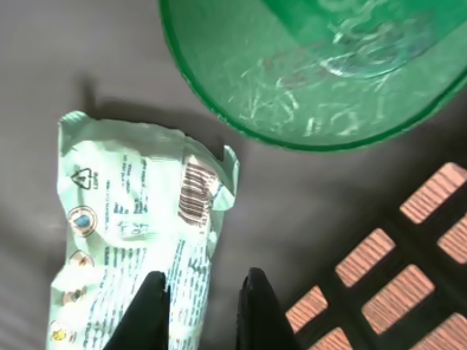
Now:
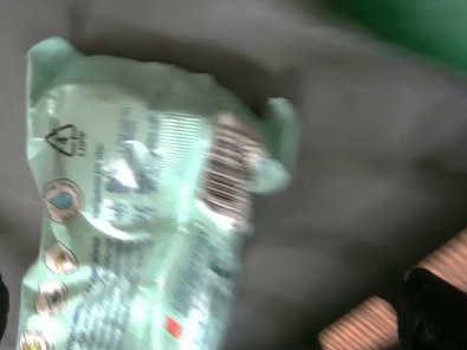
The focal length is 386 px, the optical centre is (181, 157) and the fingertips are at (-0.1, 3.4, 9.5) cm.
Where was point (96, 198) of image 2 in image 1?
[106, 218]
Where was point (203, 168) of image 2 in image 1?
[179, 194]
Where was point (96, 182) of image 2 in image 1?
[106, 207]
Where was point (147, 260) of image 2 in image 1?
[143, 262]
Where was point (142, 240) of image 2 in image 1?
[139, 247]
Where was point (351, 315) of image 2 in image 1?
[297, 297]
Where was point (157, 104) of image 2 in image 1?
[147, 152]
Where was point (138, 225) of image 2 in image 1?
[136, 236]
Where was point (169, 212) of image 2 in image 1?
[157, 226]
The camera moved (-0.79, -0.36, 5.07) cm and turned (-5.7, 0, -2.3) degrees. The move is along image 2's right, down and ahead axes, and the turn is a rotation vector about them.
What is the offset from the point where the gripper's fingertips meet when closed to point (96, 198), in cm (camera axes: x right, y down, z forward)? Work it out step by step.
Same point in image 1: (106, 218)
Lens distortion: small
Without the rotation = (106, 218) rotated by (5.7, 0, 2.3) degrees = (105, 176)
Shift in y = 176 - 198 = -22 px
Pixels from centre = 176 - 157 = 19 px
Depth = (focal length * move down - pixels from centre * move ahead) / shift = (386 * (-0.36) - 19 * 5.07) / (-22) = (-138.96 - 96.33) / (-22) = -235.29 / (-22) = 10.7 cm
Right of the camera = (x - centre x) * depth / focal length = (96 - 181) * 10.7 / 386 = -2.4 cm
Down from the camera = (y - centre y) * depth / focal length = (198 - 157) * 10.7 / 386 = 1.1 cm
From the fingertips = (right, down, depth) - fingertips = (-2.4, 1.1, 10.7) - (-0.1, 3.4, 9.5) = (-2.3, -2.3, 1.2) cm
Between the fingers? no
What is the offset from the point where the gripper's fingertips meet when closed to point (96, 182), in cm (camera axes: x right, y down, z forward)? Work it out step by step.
Same point in image 1: (106, 207)
Lens distortion: small
Without the rotation = (106, 207) rotated by (5.7, 0, 2.3) degrees = (105, 165)
Shift in y = 165 - 182 = -17 px
Pixels from centre = 165 - 157 = 8 px
Depth = (focal length * move down - pixels from centre * move ahead) / shift = (386 * (-0.36) - 8 * 5.07) / (-17) = (-138.96 - 40.56) / (-17) = -179.52 / (-17) = 10.6 cm
Right of the camera = (x - centre x) * depth / focal length = (96 - 181) * 10.6 / 386 = -2.3 cm
Down from the camera = (y - centre y) * depth / focal length = (182 - 157) * 10.6 / 386 = 0.7 cm
From the fingertips = (right, down, depth) - fingertips = (-2.3, 0.7, 10.6) - (-0.1, 3.4, 9.5) = (-2.2, -2.7, 1.1) cm
Between the fingers? no
